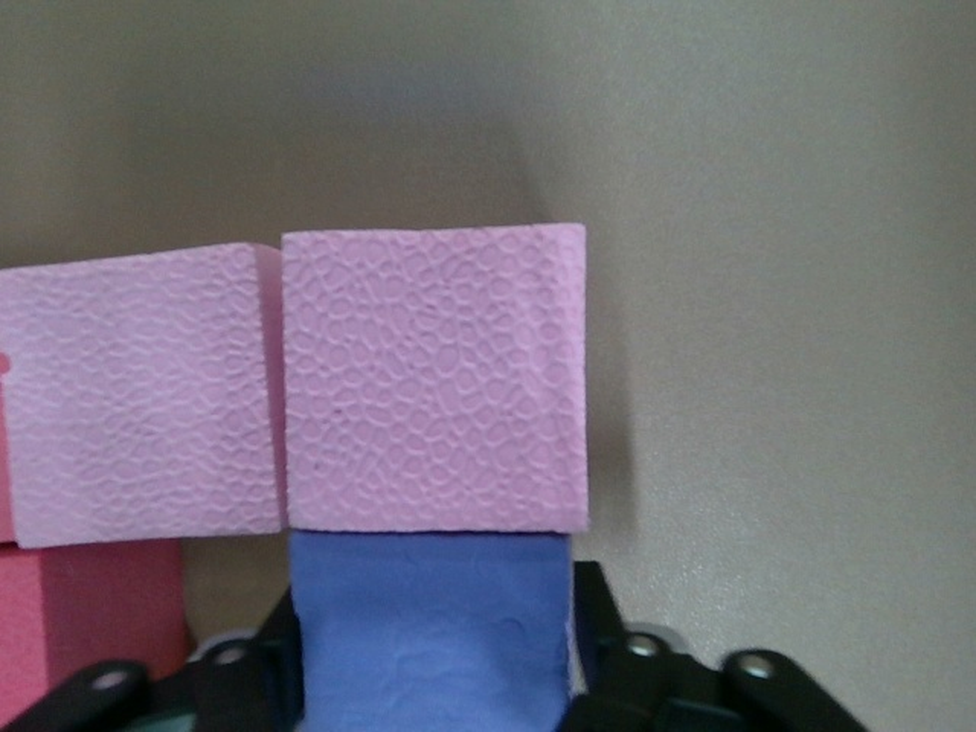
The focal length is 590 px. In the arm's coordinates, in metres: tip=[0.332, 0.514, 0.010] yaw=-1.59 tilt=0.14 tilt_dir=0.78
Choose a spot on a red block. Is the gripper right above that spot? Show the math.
Red block: at (80, 606)
Going straight down, the gripper lands at: (452, 583)
Offset right in the picture ≈ -0.088 m
Offset up in the picture ≈ 0.002 m
Picture right, in the arm's axes = (cos(yaw), sin(yaw)) = (cos(-1.59), sin(-1.59)) = (-0.019, -1.000)
Picture up, in the arm's axes = (-sin(yaw), cos(yaw)) = (1.000, -0.019)
Move = offset right × picture right + offset up × picture up = -0.088 × (-0.019, -1.000) + 0.002 × (1.000, -0.019) = (0.004, 0.088) m
Target = tip + move = (0.332, 0.514) + (0.004, 0.088) = (0.336, 0.602) m
Distance to move = √(0.004² + 0.088²) = 0.088 m
Lined up (within 0.02 m)? 0.088 ≥ 0.02, so no
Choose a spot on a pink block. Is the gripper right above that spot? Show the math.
Pink block: at (435, 342)
Going straight down, the gripper lands at: (452, 583)
Offset right in the picture ≈ 0.005 m, after correcting for the viewing angle (in raw pixels, the point is left of the landing spot)
Offset up in the picture ≈ 0.065 m
Picture right, in the arm's axes = (cos(yaw), sin(yaw)) = (cos(-1.59), sin(-1.59)) = (-0.019, -1.000)
Picture up, in the arm's axes = (-sin(yaw), cos(yaw)) = (1.000, -0.019)
Move = offset right × picture right + offset up × picture up = 0.005 × (-0.019, -1.000) + 0.065 × (1.000, -0.019) = (0.065, -0.006) m
Target = tip + move = (0.332, 0.514) + (0.065, -0.006) = (0.397, 0.508) m
Distance to move = √(0.065² + (-0.006)²) = 0.065 m
Lined up (within 0.02 m)? 0.065 ≥ 0.02, so no
